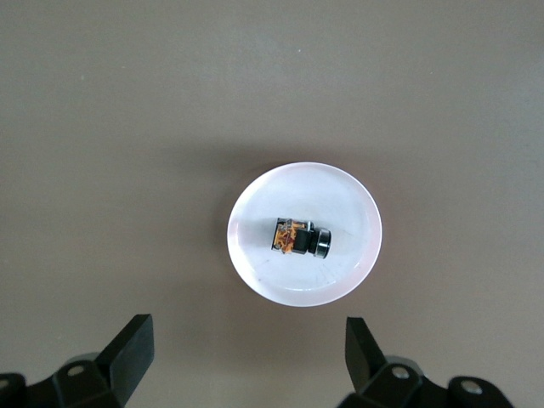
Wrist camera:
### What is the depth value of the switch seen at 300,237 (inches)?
15.0 inches.

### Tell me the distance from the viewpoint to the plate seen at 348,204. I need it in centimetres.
Close to 39.7 centimetres.

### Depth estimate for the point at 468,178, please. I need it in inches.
Looks like 15.3 inches.

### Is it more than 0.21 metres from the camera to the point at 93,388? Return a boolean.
false

